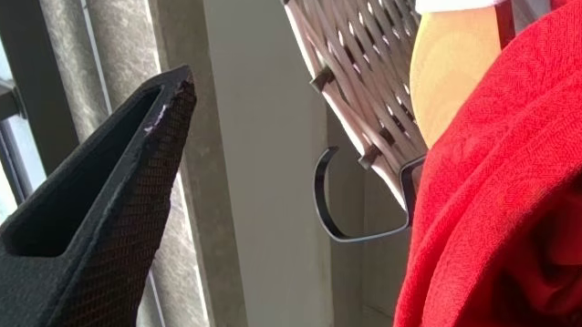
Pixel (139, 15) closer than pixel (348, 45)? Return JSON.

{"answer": false}

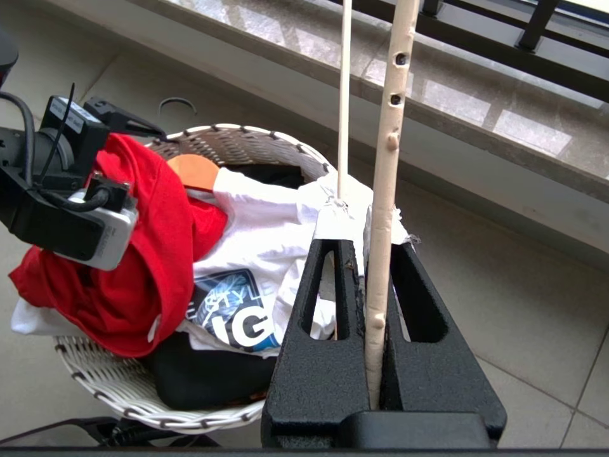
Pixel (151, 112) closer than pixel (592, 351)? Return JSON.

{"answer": false}

